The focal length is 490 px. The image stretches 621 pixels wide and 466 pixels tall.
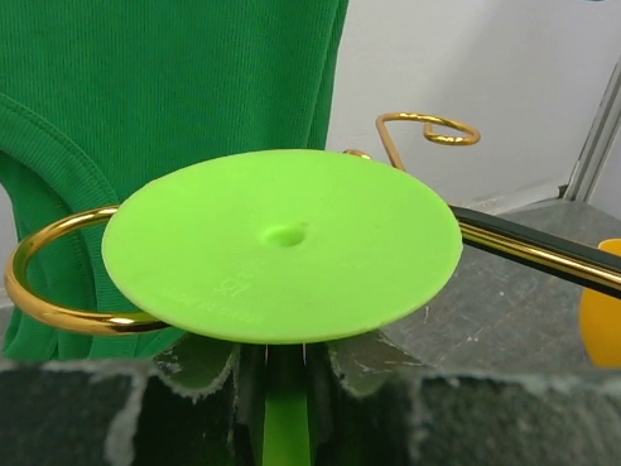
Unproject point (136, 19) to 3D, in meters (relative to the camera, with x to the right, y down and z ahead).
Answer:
(-0.073, -0.089, 0.198)

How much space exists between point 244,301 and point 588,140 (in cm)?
96.9

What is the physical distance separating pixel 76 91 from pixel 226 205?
134mm

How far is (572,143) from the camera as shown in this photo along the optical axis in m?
0.876

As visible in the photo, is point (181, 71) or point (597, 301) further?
point (597, 301)

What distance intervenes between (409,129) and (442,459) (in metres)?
0.645

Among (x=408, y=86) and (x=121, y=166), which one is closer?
(x=121, y=166)

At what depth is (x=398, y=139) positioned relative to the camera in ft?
2.117

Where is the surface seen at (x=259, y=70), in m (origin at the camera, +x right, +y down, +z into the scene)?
(-0.022, -0.071, 0.210)

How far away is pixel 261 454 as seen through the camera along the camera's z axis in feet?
0.363

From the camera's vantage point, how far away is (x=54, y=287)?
0.256m

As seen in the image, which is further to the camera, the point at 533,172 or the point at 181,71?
the point at 533,172

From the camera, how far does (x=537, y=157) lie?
0.838 meters

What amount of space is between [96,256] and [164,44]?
107 mm

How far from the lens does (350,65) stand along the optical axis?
0.554m

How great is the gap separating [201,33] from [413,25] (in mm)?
436

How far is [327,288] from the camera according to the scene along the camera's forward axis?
9.1 centimetres

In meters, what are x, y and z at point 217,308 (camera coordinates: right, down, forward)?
(-0.016, 0.013, 0.086)

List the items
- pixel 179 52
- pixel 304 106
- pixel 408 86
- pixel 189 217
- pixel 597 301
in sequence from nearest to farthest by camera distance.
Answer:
pixel 189 217 < pixel 179 52 < pixel 304 106 < pixel 597 301 < pixel 408 86

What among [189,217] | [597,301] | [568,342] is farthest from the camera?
[568,342]

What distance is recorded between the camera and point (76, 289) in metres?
0.256

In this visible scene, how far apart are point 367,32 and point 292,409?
20.19 inches

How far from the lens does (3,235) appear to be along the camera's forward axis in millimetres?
480
